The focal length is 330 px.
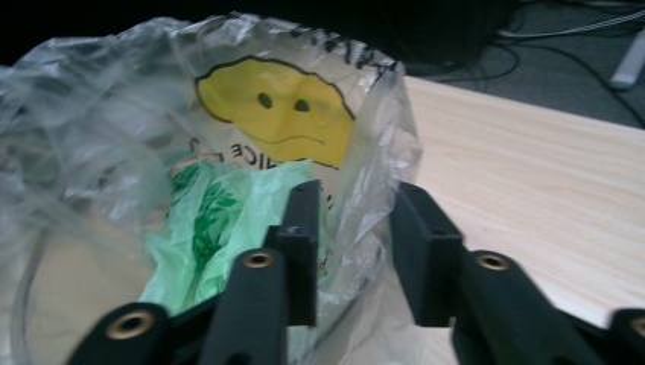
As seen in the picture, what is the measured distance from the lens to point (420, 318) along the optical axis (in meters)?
0.080

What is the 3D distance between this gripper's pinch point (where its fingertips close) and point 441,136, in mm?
290

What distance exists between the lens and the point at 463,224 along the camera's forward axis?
11.56 inches

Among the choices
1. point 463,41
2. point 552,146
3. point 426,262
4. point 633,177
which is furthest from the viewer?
point 463,41

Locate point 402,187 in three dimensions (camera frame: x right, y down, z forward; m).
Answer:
(0.024, 0.002, 0.101)

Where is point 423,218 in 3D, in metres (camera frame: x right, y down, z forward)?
(0.025, 0.009, 0.082)

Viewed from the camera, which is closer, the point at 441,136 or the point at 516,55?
the point at 441,136

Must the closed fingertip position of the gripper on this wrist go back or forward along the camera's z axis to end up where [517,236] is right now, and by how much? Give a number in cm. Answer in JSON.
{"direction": "forward", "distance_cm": 16.3}

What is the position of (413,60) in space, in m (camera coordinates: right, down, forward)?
(0.406, -0.545, 1.471)

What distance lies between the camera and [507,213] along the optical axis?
29.1 centimetres

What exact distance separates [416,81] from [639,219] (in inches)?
10.86

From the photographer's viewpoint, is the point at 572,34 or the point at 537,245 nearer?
the point at 537,245

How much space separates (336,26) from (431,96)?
1093 mm

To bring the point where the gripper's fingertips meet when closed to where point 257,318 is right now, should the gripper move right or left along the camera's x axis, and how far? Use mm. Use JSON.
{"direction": "left", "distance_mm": 19}

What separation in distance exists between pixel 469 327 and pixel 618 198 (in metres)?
0.306

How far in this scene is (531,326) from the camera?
2.10 inches

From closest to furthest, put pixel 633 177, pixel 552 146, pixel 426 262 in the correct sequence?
1. pixel 426 262
2. pixel 633 177
3. pixel 552 146

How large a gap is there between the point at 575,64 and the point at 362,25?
35.60 inches

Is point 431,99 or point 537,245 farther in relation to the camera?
point 431,99

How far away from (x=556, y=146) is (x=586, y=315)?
0.557ft

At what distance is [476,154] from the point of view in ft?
1.121

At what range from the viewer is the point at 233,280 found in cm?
6.4

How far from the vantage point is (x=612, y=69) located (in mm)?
1308

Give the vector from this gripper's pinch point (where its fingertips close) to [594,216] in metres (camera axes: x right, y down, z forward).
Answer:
(0.217, 0.022, 0.160)

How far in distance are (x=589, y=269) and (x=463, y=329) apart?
247 mm

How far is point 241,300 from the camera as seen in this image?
5.9cm

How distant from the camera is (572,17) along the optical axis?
158.7 centimetres
